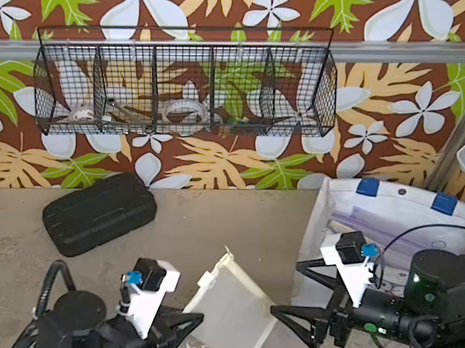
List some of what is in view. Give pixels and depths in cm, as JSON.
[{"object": "black hard zipper case", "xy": [125, 200], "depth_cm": 114.6}]
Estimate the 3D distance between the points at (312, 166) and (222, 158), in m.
0.23
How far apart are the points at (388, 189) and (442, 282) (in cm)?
45.8
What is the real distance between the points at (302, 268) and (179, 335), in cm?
21.8
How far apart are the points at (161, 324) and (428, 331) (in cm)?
32.1
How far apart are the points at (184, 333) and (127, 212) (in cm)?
51.4
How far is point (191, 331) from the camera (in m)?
0.66
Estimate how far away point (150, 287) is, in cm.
56.7
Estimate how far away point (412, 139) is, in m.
1.15
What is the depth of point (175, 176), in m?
1.25
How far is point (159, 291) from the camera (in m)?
0.58
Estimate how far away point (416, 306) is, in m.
0.57
